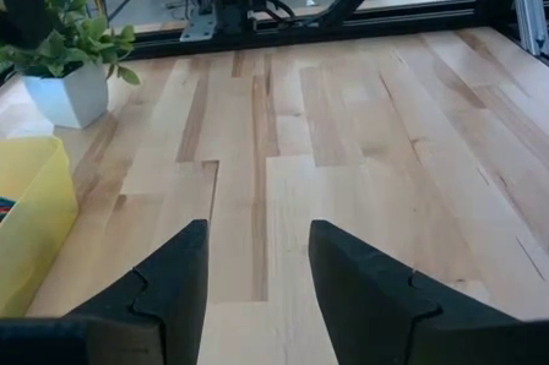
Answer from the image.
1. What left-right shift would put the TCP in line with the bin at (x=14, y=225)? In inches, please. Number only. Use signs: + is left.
5.7
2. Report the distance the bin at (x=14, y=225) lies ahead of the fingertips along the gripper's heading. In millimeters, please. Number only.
125
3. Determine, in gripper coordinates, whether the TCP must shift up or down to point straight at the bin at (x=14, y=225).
down
